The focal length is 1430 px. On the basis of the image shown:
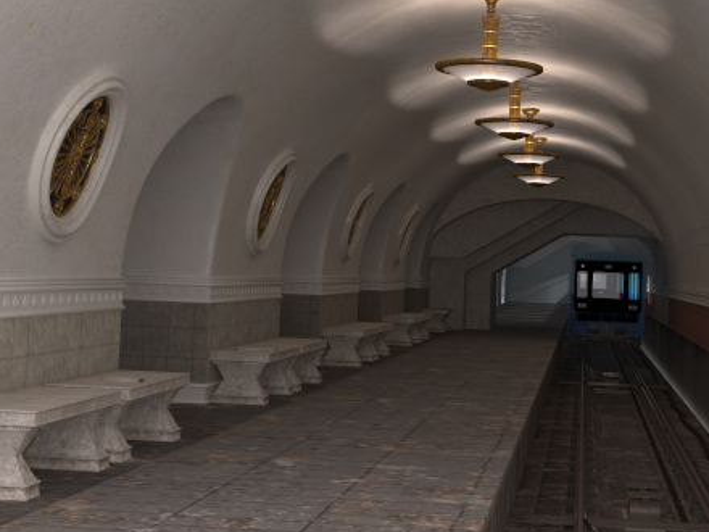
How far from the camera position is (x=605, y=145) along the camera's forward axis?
2570 cm

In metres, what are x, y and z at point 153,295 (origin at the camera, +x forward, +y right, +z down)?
(14.28, -1.97, 0.28)

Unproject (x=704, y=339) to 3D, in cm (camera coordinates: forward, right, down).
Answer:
(2261, 557, 117)

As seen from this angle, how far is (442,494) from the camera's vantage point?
29.4 ft

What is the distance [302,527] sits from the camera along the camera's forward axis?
25.2 ft

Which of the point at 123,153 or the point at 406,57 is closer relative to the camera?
the point at 123,153

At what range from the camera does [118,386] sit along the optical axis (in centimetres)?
1000

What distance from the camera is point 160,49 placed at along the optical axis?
10327mm

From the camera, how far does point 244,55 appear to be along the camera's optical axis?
12014 millimetres

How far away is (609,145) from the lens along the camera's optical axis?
994 inches

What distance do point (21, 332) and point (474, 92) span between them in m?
11.5

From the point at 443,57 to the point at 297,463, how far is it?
7665mm

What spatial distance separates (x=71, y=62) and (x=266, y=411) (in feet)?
17.4

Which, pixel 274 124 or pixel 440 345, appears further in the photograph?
pixel 440 345

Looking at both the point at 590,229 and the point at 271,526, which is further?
the point at 590,229

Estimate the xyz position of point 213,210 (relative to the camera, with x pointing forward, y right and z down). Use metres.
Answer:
(14.13, -1.38, -0.55)

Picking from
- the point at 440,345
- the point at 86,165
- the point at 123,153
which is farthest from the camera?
the point at 440,345

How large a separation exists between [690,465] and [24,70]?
426 inches

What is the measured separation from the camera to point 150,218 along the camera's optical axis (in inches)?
561

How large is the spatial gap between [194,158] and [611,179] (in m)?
19.4

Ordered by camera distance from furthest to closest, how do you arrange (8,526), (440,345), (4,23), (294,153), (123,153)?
(440,345), (294,153), (123,153), (4,23), (8,526)

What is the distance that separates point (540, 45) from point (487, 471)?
7435 millimetres

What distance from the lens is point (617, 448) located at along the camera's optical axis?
21.2m
